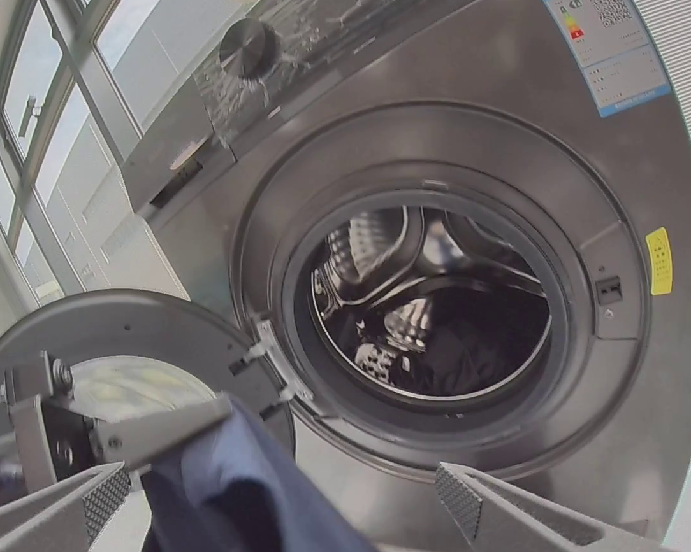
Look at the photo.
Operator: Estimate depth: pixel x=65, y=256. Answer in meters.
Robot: Close to 2.032 m.
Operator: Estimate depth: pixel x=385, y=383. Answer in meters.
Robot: Close to 0.488 m.
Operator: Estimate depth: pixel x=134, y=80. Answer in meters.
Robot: Close to 1.238 m.
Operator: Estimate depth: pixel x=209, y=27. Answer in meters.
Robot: Close to 1.035 m.
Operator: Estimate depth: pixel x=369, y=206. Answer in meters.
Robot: Close to 0.308 m.
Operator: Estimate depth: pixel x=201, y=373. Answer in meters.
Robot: Close to 0.365 m.
